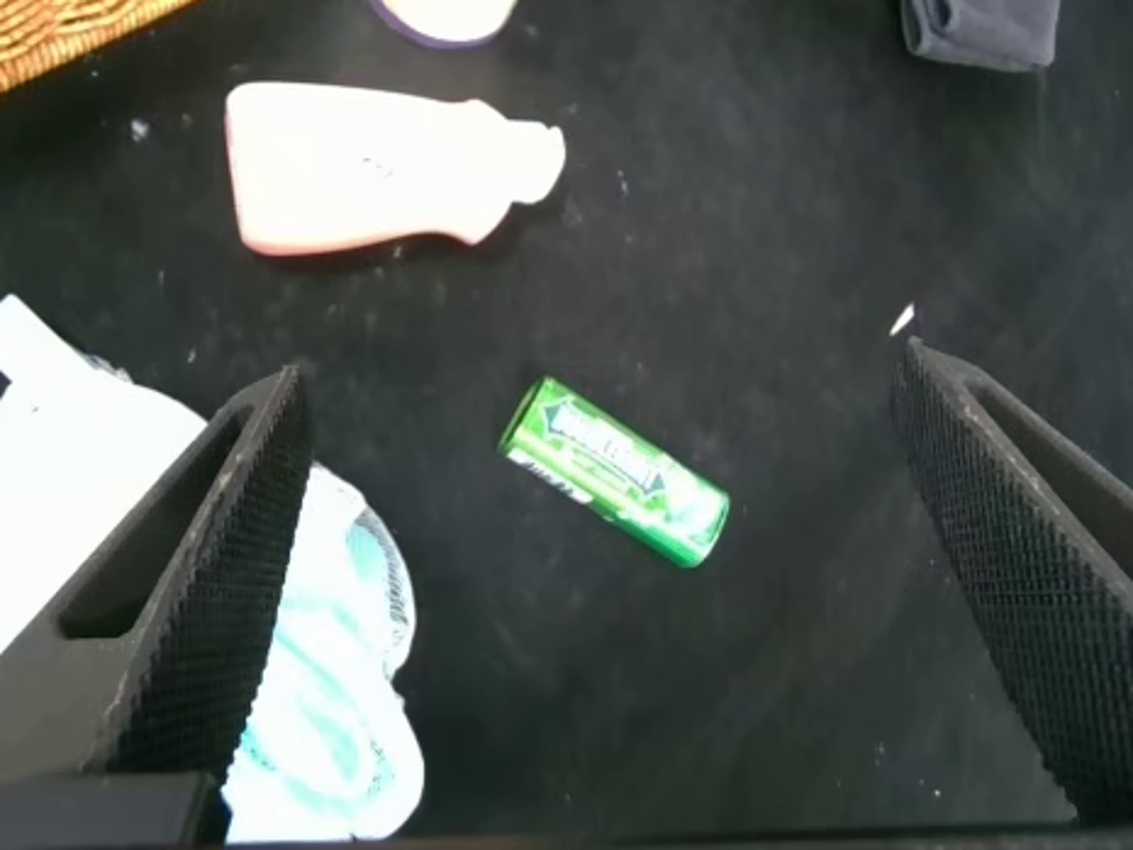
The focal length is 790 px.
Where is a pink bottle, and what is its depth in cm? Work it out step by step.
Location: (366, 166)
Opposite edges: (232, 169), (561, 169)
Size in pixels = 561 - 232 = 329 px
Physical size ≈ 11.3 cm
Distance from the camera = focal length * physical size / size in pixels = 790 * 11.3 / 329 = 27.1 cm
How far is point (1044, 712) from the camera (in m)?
0.087
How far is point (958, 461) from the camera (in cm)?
10.3
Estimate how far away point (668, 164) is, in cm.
32.9
